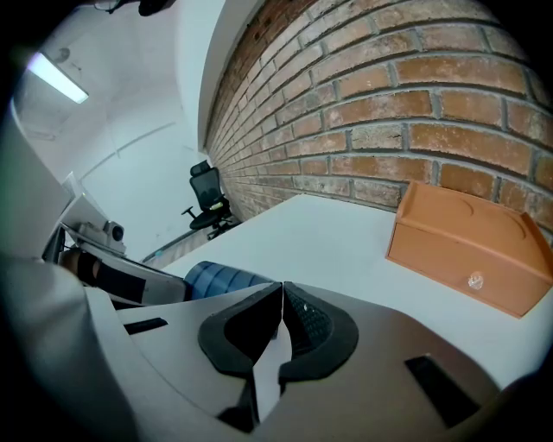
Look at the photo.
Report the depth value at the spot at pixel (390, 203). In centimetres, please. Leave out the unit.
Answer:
22.9
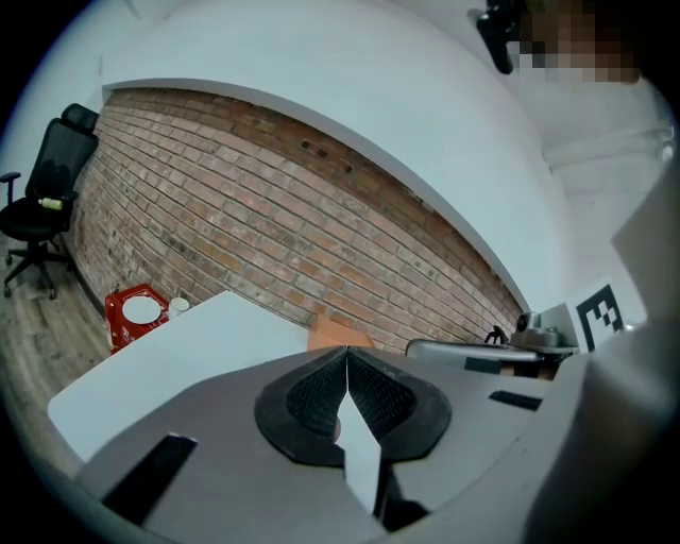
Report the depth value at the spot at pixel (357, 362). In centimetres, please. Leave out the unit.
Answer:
9.4
